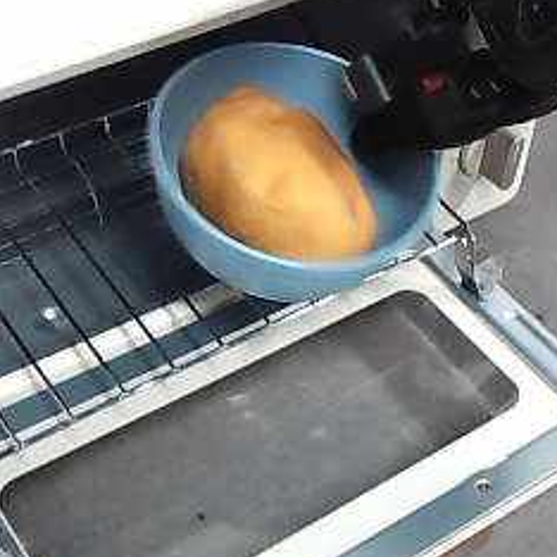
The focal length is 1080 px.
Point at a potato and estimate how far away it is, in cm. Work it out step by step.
Position in the image: (270, 174)
Opposite edges: (190, 134), (377, 228)
Size in the image = sqrt((377 - 190)^2 + (228 - 134)^2) = 209 px
Real size: about 8.8 cm
Depth = focal length * real size / size in the image = 1080 * 8.8 / 209 = 45.5 cm
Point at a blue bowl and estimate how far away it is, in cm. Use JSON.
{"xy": [305, 74], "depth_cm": 47.4}
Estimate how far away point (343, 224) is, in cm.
45.5
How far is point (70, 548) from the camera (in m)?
0.481
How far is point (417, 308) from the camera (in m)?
0.581
